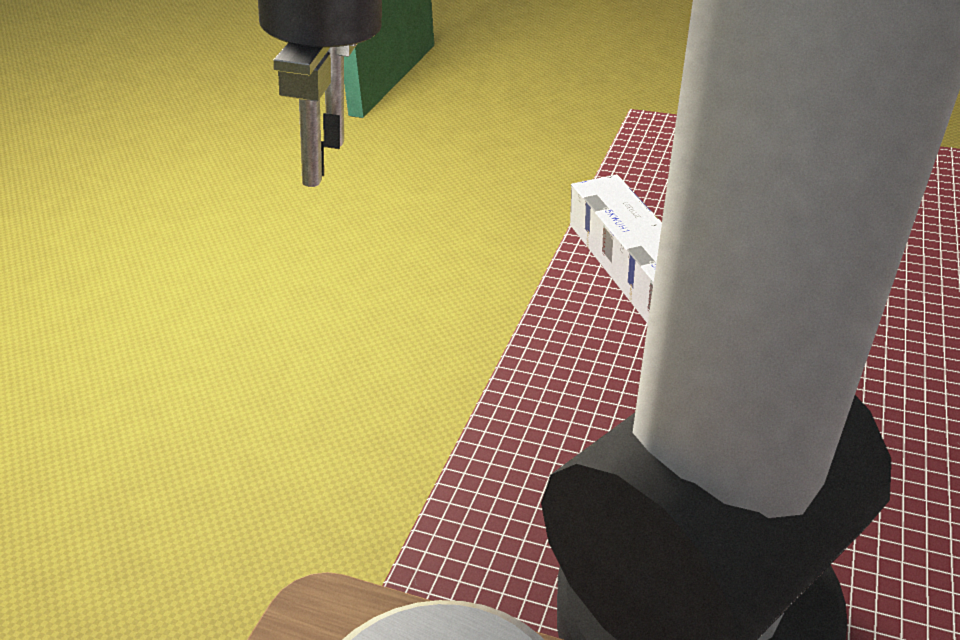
<question>I'd like the distance from the camera to the point at (x=184, y=15).
A. 22.4 feet B. 12.6 feet</question>
<answer>B.</answer>
<question>I'd like the distance from the camera to the point at (x=56, y=526).
A. 0.6 feet B. 5.8 feet C. 1.2 feet D. 2.7 feet</question>
<answer>B.</answer>
<question>I'd like the distance from the camera to the point at (x=367, y=601).
A. 1.3 feet B. 0.6 feet</question>
<answer>A.</answer>
<question>I'd like the distance from the camera to the point at (x=237, y=608).
A. 2.8 feet B. 5.3 feet</question>
<answer>B.</answer>
